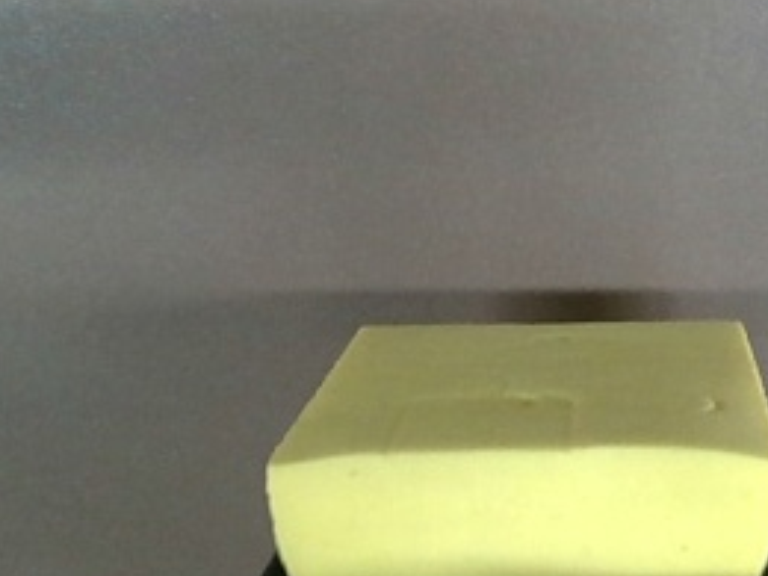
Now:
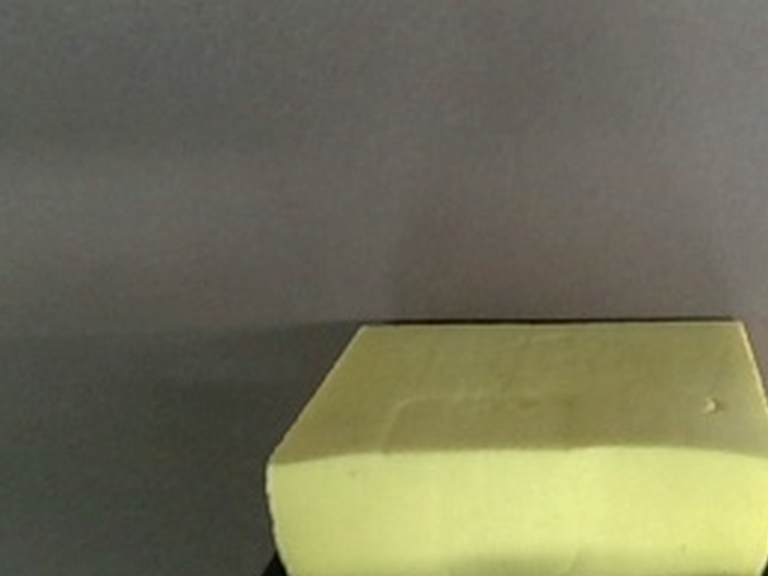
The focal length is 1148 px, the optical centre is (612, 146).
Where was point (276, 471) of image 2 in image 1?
moved
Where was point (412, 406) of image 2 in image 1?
moved
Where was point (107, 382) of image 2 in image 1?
out of view
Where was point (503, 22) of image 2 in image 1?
[108, 409]
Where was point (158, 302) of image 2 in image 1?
out of view
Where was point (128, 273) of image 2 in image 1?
out of view
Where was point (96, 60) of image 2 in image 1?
out of view
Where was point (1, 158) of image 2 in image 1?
out of view
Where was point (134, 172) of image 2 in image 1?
out of view
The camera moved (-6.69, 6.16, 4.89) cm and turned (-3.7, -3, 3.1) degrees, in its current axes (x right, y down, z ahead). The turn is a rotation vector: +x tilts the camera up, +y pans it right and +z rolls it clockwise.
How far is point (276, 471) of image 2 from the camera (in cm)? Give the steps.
Match in image 1: it moved, so can't triangulate
Estimated depth ≈ 12.7 cm
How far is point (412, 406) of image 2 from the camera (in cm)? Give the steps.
Match in image 1: it moved, so can't triangulate
Estimated depth ≈ 14.3 cm
